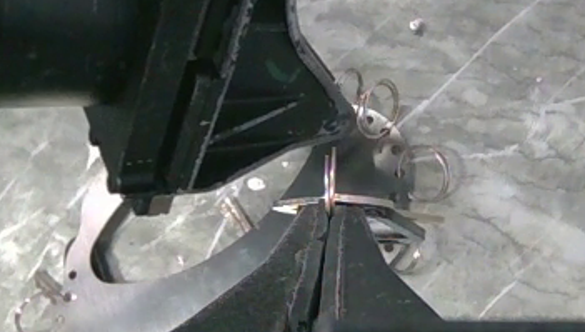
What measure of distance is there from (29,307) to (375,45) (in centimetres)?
19.9

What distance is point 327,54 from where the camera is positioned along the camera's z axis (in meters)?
0.311

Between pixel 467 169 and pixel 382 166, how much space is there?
3.3 cm

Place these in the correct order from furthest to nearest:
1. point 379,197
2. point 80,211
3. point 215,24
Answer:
point 80,211 → point 379,197 → point 215,24

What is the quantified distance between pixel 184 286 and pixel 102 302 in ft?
0.137

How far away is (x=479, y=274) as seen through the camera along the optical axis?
0.265 metres

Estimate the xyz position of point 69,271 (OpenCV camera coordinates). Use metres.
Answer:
(-0.100, 0.047, 0.342)

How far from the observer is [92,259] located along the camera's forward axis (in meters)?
0.337

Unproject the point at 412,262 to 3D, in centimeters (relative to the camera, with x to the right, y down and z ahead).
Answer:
(4.6, 3.7, 27.5)

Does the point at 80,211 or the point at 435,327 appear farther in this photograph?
the point at 80,211

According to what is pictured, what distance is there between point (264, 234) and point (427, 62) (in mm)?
97

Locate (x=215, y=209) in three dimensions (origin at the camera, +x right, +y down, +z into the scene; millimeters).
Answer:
(-32, 18, 317)

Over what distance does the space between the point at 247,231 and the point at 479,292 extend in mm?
100

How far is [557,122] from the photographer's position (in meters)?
0.264

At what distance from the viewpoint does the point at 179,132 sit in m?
0.205

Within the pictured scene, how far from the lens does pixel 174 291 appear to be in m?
0.317

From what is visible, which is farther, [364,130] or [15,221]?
[15,221]

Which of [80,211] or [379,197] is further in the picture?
[80,211]

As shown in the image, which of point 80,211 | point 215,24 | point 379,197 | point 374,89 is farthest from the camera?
point 80,211

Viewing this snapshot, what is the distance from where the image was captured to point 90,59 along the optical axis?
0.184 meters

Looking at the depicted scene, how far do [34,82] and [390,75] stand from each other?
155mm

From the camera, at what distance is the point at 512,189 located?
0.266m

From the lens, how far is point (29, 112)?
37.5 cm
